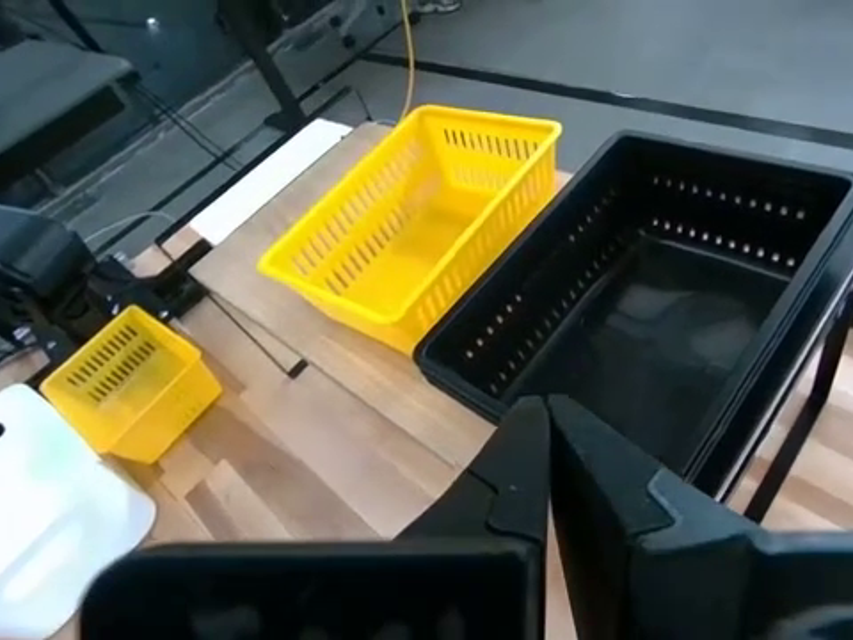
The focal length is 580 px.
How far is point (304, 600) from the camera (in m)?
0.035
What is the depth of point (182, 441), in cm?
53.8
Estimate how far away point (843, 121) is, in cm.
179.1
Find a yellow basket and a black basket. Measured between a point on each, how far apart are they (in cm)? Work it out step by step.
Yellow basket: at (134, 388), depth: about 59.7 cm
Black basket: at (638, 304), depth: about 27.1 cm
Difference in the image plane: about 45.4 cm
Depth difference = 59.7 - 27.1 = 32.6 cm
Total distance = sqrt(difference in the image plane^2 + depth difference^2) = sqrt(45.4^2 + 32.6^2) = 55.9 cm
